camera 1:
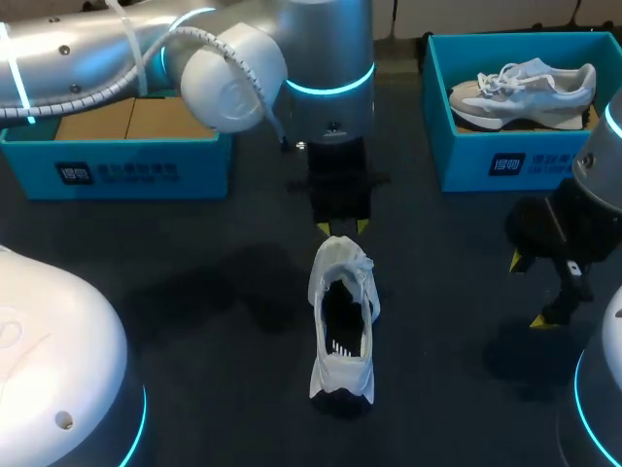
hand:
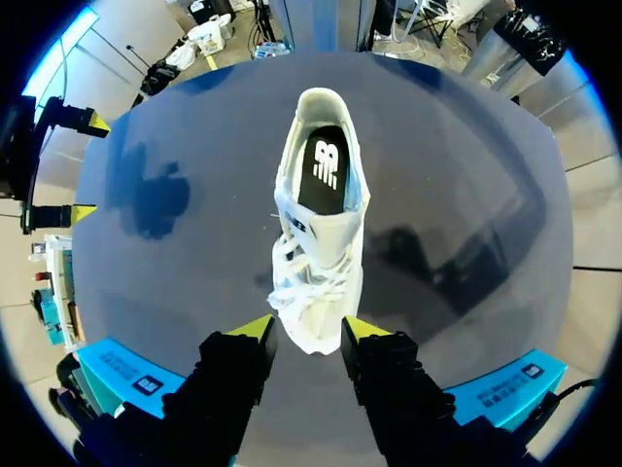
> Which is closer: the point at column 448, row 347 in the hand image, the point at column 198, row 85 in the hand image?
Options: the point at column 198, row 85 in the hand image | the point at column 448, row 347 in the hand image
the point at column 448, row 347 in the hand image
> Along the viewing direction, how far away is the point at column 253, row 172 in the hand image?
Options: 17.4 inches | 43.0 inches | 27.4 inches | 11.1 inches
11.1 inches
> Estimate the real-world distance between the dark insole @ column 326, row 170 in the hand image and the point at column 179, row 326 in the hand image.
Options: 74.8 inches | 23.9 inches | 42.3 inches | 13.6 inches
13.6 inches
